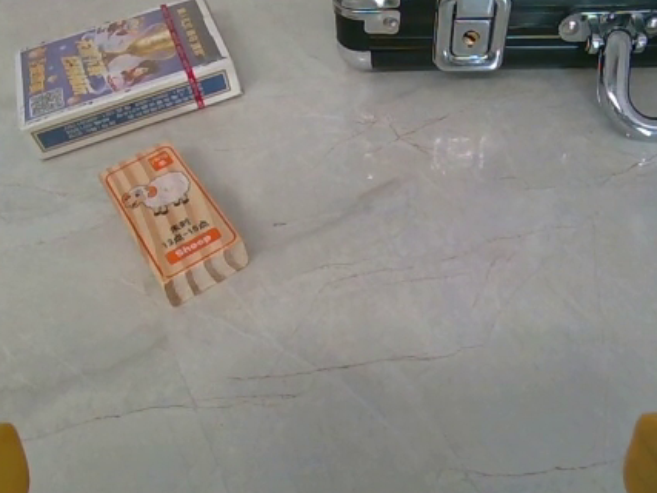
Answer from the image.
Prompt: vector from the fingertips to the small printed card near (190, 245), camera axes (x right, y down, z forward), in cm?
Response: (-4.1, -2.9, 9.9)

